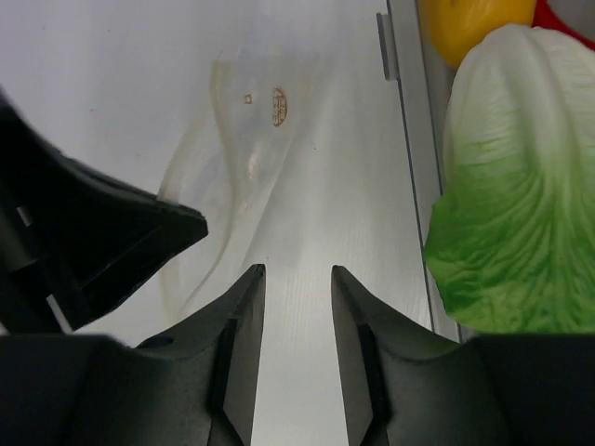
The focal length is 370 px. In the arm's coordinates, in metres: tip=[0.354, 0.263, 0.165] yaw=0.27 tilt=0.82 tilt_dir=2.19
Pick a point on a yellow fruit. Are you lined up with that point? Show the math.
Yellow fruit: pixel (457, 25)
Going straight down, the gripper lands at: (366, 229)
Error right in the image ≈ 0.062 m
Error up in the image ≈ 0.127 m
Image right, in the arm's axes = (cos(yaw), sin(yaw)) = (cos(0.27), sin(0.27)) = (0.964, 0.267)
Image up, in the arm's axes = (-sin(yaw), cos(yaw)) = (-0.267, 0.964)
Move = error right · image right + error up · image up = 0.062 · (0.964, 0.267) + 0.127 · (-0.267, 0.964) = (0.026, 0.139) m
Target = tip + move = (0.354, 0.263) + (0.026, 0.139) = (0.380, 0.402) m
Distance to move = √(0.026² + 0.139²) = 0.141 m
Lined up (within 0.02 m)? 0.141 ≥ 0.02, so no
